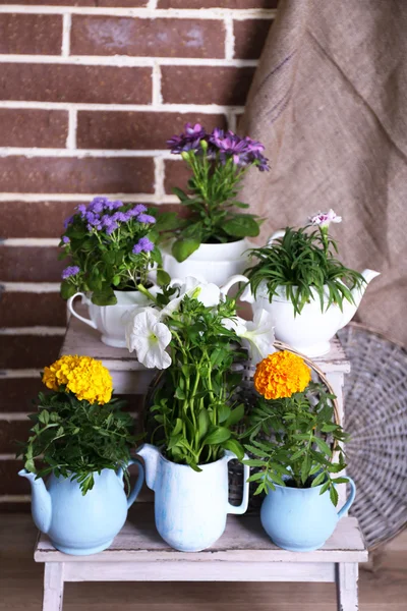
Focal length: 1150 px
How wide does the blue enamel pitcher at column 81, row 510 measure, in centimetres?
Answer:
About 12.5 cm.
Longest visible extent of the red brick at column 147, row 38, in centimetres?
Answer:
I make the red brick at column 147, row 38 about 22.6 cm.
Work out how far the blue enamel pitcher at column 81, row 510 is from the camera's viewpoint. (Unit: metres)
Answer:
Roughly 1.392 m from the viewpoint.
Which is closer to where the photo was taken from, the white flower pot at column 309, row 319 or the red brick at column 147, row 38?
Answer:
The white flower pot is the nearer one.
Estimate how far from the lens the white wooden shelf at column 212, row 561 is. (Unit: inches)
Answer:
Its depth is about 56.7 in.
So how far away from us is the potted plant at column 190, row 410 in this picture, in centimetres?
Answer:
I'd estimate 141.5 cm.
